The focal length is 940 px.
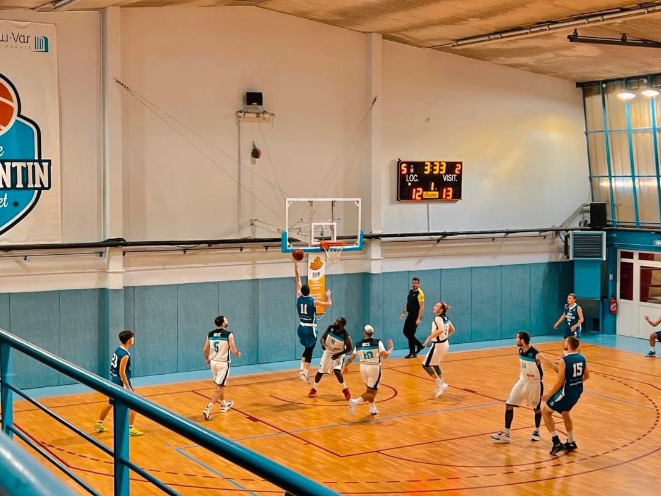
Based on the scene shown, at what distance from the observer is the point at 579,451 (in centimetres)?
1553

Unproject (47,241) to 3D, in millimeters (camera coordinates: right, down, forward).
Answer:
(-5976, -138, 19734)

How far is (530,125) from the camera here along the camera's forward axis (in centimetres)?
2745

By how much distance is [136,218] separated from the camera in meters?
20.9

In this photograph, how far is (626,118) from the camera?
27646 millimetres

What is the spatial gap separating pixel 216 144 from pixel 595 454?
11.1 meters

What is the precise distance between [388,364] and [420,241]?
12.4ft

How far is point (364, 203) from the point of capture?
24126 millimetres

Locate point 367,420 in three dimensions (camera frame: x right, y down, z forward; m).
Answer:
(0.68, 3.15, 17.23)

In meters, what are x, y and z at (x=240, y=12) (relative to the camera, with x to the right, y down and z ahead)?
(-2.11, -5.56, 21.99)

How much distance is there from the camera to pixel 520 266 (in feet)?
90.3

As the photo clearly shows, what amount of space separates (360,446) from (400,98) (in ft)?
38.5

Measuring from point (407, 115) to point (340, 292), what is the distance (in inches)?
199

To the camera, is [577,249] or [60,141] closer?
[60,141]

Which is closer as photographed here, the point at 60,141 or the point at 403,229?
the point at 60,141

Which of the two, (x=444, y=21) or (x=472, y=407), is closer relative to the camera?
(x=472, y=407)

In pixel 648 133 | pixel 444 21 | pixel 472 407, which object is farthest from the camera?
pixel 648 133

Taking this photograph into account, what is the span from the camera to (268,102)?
886 inches

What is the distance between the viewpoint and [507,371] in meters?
22.4

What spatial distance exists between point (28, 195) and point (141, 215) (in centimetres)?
257

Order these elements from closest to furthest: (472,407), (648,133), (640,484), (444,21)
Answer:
(640,484), (472,407), (444,21), (648,133)

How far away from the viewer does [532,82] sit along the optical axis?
2743 centimetres

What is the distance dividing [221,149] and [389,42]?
570cm
